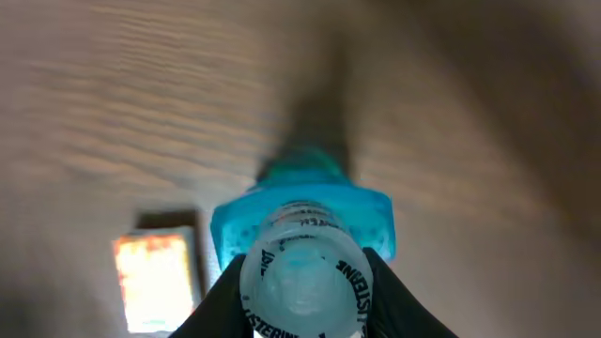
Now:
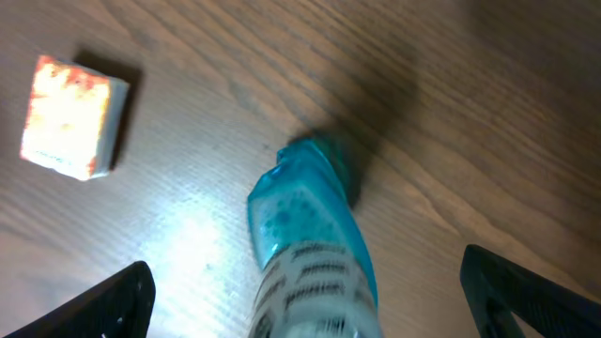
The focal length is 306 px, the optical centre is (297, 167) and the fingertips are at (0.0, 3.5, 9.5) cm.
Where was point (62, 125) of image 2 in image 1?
[156, 290]
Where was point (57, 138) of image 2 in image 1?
[157, 303]
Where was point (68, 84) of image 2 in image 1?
[149, 254]
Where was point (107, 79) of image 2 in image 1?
[177, 233]
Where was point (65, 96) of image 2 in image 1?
[150, 265]
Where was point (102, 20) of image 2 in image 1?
[147, 182]
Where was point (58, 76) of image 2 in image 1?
[138, 251]
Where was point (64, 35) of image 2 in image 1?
[122, 209]
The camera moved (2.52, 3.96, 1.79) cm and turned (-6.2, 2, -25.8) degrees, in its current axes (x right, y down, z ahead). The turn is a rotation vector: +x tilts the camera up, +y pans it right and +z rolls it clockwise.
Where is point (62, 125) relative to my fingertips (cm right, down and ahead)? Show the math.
In image 1: (156, 290)
Lens distortion: small
Without the rotation = (156, 290) rotated by (6.2, -2, 25.8) degrees = (115, 182)
Disparity in y = 182 - 125 = 57 px
Pixels from centre = 182 - 167 = 15 px
Depth = (focal length * move down - pixels from centre * move ahead) / disparity = (306 * 3.96 - 15 * 1.79) / 57 = (1211.76 - 26.85) / 57 = 1184.91 / 57 = 20.8 cm
Right of the camera: about -16.2 cm
Down from the camera: about -2.9 cm
From the fingertips = (right, down, depth) - fingertips = (-16.2, -2.9, 20.8) - (0.0, 3.5, 9.5) = (-16.2, -6.4, 11.3) cm
Between the fingers? no
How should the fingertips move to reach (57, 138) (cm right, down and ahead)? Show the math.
In image 1: (157, 303)
Lens distortion: small
Without the rotation = (157, 303) rotated by (6.2, -2, 25.8) degrees = (111, 194)
Disparity in y = 194 - 138 = 56 px
Pixels from centre = 194 - 167 = 27 px
Depth = (focal length * move down - pixels from centre * move ahead) / disparity = (306 * 3.96 - 27 * 1.79) / 56 = (1211.76 - 48.33) / 56 = 1163.43 / 56 = 20.8 cm
Right of the camera: about -16.6 cm
Down from the camera: about -2.0 cm
From the fingertips = (right, down, depth) - fingertips = (-16.6, -2.0, 20.8) - (0.0, 3.5, 9.5) = (-16.6, -5.5, 11.3) cm
Between the fingers? no
